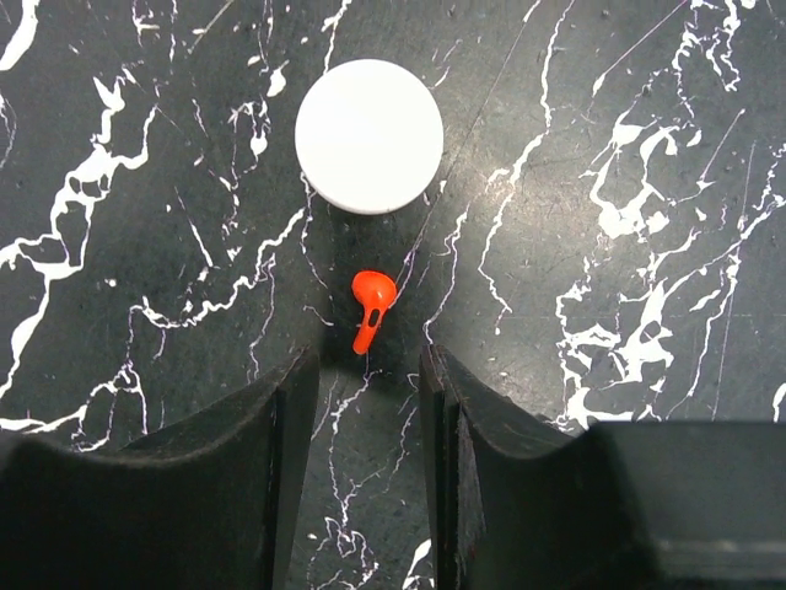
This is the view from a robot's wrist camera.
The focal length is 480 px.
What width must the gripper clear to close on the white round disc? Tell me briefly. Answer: The true width of the white round disc is 4.9 cm.
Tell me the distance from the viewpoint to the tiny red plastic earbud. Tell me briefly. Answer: The tiny red plastic earbud has a depth from the camera of 18.0 cm.
